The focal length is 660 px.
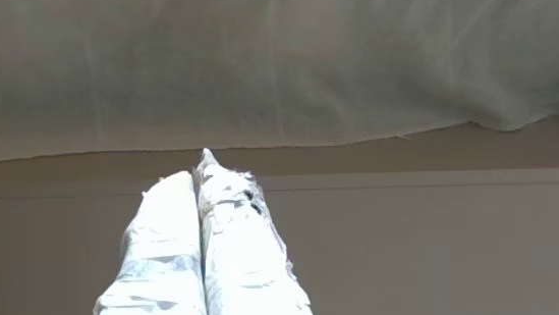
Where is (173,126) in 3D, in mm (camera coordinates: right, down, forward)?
(-87, -25, 531)

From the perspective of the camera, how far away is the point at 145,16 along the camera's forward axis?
0.510 m

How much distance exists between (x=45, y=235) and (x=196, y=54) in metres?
0.189

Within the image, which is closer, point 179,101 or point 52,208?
point 52,208

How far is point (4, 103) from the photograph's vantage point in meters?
0.504

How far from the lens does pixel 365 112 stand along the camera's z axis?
55.8 cm

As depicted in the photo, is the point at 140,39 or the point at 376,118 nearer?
the point at 140,39

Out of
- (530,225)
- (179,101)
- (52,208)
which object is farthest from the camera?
(530,225)

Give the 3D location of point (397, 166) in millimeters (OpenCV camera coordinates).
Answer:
(88, 9, 539)

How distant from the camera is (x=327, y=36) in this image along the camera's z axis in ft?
1.754

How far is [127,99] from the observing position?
530mm

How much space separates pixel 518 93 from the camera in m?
0.590

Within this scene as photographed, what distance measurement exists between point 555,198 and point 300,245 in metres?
0.204

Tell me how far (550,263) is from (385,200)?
0.590 ft

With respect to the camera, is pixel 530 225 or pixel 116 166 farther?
pixel 530 225

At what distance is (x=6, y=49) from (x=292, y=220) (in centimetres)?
26.4

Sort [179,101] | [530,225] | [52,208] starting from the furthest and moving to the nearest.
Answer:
1. [530,225]
2. [179,101]
3. [52,208]

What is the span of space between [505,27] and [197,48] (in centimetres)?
24.3

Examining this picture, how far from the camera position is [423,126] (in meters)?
0.575

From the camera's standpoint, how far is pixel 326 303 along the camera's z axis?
1.982 ft

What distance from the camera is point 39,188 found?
1.575 ft

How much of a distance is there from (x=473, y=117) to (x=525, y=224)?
0.099 m

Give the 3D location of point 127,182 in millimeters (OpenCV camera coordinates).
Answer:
(-116, 19, 493)
